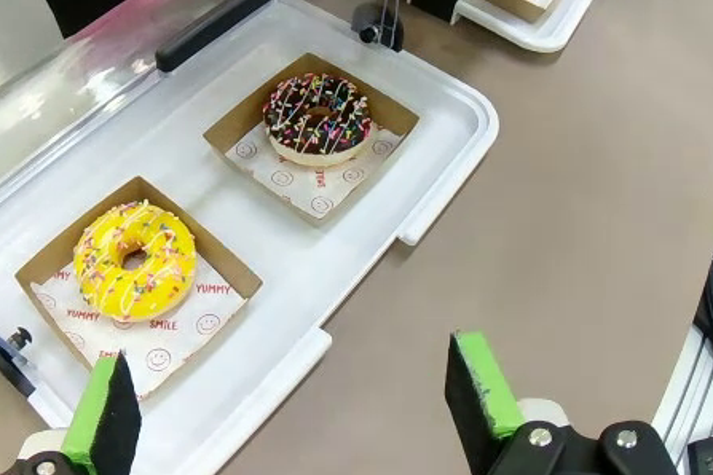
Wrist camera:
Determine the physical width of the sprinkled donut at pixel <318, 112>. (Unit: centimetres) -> roughly 9.1 centimetres
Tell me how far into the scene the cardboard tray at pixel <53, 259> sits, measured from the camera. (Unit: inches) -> roughly 17.0 inches
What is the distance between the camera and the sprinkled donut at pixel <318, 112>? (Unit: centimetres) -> roughly 48.7 centimetres
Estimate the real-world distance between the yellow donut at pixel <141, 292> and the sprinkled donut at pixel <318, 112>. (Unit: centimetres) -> roughly 21.0 centimetres
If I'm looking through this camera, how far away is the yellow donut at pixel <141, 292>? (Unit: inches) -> roughly 15.8 inches
